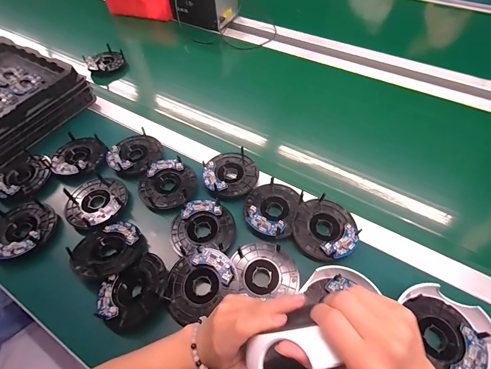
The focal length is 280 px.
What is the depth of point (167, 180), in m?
0.49
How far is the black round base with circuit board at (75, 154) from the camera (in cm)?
54.3
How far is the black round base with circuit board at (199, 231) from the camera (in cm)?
44.8
